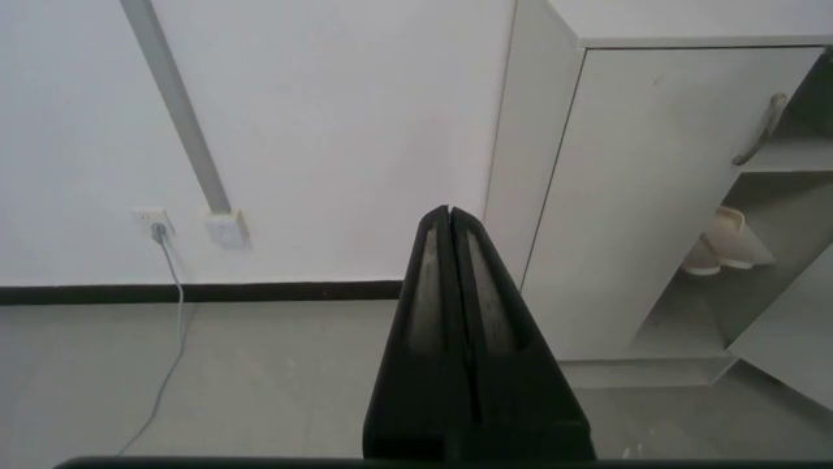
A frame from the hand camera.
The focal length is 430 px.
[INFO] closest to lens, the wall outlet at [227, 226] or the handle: handle
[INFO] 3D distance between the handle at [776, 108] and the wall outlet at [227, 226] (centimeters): 97.0
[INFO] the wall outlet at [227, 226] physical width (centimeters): 9.2
